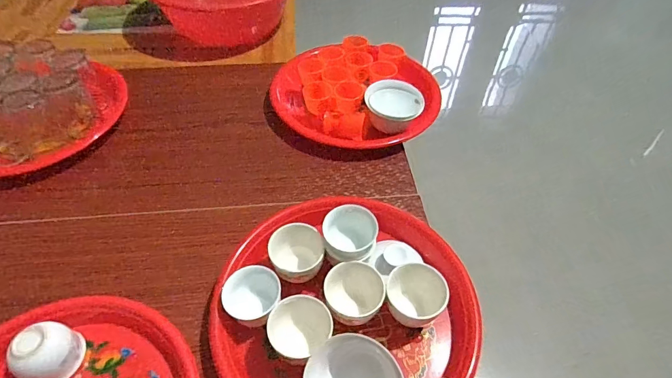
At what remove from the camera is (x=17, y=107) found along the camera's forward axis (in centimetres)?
48.0

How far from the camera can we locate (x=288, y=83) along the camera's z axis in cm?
59.4

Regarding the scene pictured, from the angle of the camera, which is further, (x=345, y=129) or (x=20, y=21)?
(x=20, y=21)

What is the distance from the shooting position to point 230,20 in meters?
0.81

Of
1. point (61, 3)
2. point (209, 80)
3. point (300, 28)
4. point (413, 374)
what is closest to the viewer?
point (413, 374)

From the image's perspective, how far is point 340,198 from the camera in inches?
17.82

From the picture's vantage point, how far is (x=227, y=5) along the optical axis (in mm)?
796

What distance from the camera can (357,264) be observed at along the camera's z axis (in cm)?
38.7

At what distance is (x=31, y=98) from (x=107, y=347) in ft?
1.10

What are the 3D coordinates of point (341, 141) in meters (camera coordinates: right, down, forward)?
(0.007, -0.067, 0.548)

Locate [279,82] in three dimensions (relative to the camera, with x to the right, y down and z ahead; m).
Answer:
(-0.086, -0.164, 0.600)

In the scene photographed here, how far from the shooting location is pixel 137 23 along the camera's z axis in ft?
2.80

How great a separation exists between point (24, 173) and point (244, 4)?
516 millimetres

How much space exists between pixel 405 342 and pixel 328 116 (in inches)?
12.29

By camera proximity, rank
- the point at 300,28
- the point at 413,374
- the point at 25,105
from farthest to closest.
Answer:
the point at 300,28 > the point at 25,105 > the point at 413,374

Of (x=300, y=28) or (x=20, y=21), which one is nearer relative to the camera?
(x=20, y=21)

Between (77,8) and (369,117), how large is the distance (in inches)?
30.47

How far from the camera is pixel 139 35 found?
82.2 cm

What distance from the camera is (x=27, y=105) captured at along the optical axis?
19.08 inches

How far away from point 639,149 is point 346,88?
0.63m

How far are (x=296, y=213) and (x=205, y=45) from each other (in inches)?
21.97

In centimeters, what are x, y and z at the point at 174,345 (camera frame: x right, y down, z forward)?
(-14.7, 14.2, 35.3)

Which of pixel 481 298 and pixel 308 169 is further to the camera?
pixel 481 298
